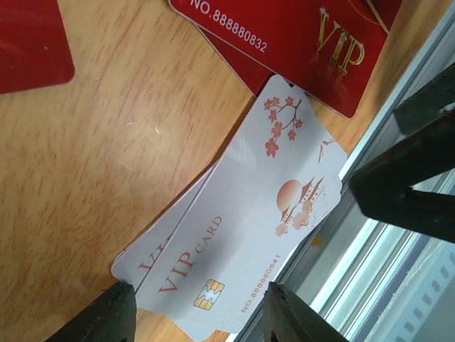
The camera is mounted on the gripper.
Question: Which is true of the red VIP card at <6, 45> compared with the red credit card at <322, 44>: it is farther from the camera, or it is closer to the camera?
Answer: closer

Question: one word, left or right: which side of the red VIP card at <6, 45> is the red credit card at <322, 44> on in the picture?
Answer: right

Question: Gripper should avoid the red VIP card at <6, 45>. Up or down in the image?
Answer: down

